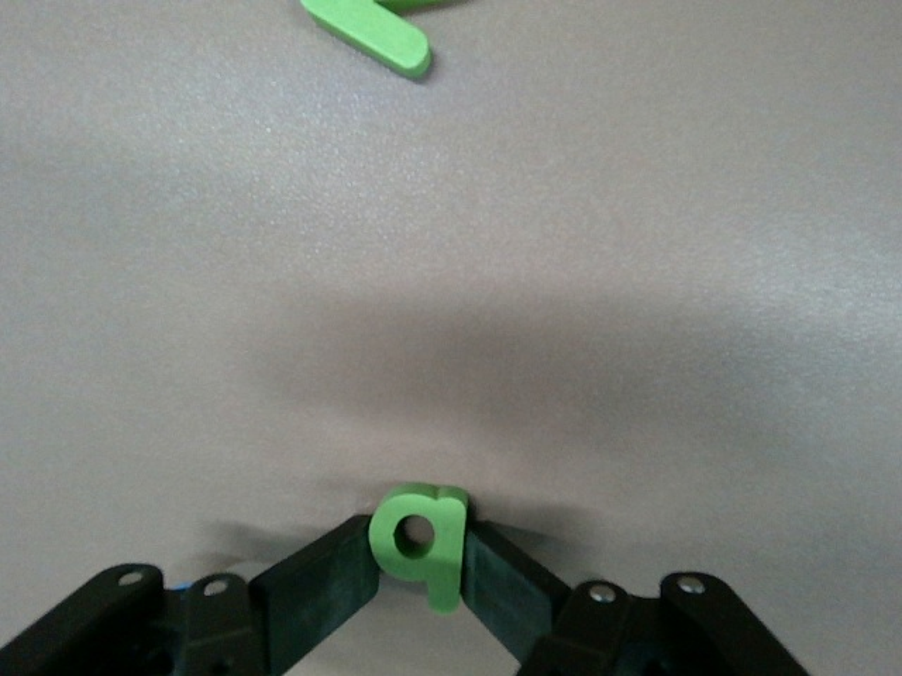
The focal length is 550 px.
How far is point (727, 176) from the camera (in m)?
0.129
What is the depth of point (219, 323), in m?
0.137
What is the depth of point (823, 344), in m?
0.134
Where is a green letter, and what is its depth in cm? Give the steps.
Pixel: (433, 562)
Endpoints: (370, 543), (462, 550)
Apparent span = √((462 − 370)² + (550 − 543)²) = 92 px
Real span ≈ 2.3 cm
Depth = focal length × real span ÷ apparent span = 550 × 2.3 ÷ 92 = 13.8 cm
